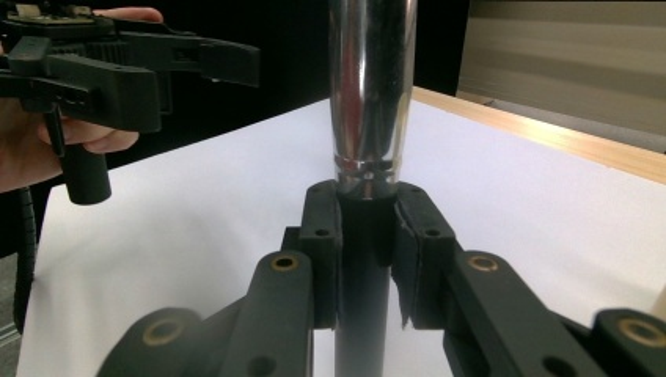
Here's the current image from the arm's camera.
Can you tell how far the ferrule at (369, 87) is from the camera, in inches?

Somewhere near 3.0 inches.

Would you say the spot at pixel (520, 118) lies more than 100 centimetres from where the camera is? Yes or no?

No.

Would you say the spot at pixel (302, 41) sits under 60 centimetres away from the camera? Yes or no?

No.

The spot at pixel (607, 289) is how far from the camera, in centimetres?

I'd say 22.2 centimetres.

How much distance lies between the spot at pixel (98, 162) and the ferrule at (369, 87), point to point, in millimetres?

It's about 240 millimetres.

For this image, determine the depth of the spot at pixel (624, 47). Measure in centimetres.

Approximately 112.8 centimetres.

